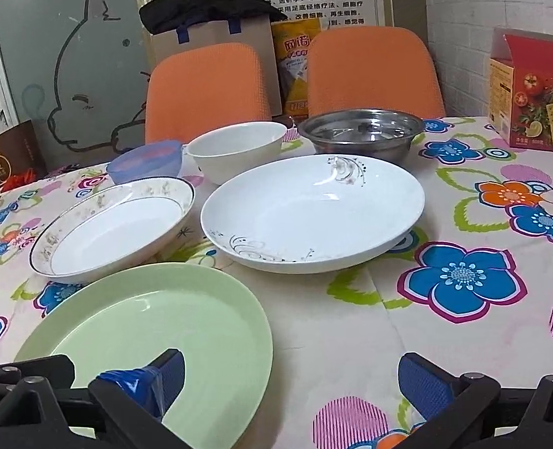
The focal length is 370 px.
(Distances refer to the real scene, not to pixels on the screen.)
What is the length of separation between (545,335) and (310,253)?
0.176 meters

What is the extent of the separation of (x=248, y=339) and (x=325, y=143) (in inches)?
8.98

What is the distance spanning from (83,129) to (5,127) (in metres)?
0.525

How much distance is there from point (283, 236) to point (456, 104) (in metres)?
1.084

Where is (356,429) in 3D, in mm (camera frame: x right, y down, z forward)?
(37, 95, 152)

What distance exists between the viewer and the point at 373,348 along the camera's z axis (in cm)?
19.3

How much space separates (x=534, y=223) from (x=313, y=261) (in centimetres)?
21.0

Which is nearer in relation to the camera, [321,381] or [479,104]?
[321,381]

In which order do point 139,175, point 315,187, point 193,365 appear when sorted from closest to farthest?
point 193,365
point 315,187
point 139,175

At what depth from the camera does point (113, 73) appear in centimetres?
142.2

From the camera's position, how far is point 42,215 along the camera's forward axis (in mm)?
464

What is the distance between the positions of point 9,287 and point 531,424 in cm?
42.4

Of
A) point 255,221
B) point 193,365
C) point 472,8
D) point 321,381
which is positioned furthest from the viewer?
point 472,8

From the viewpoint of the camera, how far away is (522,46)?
36.5 cm

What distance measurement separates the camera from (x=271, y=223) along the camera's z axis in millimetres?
327

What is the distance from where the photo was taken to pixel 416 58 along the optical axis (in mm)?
906

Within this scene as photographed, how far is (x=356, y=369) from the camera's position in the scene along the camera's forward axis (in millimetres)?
183

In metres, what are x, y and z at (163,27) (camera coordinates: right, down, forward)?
(-0.398, -0.695, 1.124)

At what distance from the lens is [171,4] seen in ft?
3.647

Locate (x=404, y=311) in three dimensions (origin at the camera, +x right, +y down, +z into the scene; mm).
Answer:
(78, 52, 212)

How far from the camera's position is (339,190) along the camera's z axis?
35.1 centimetres

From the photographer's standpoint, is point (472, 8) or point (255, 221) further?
point (472, 8)

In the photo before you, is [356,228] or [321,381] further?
[356,228]
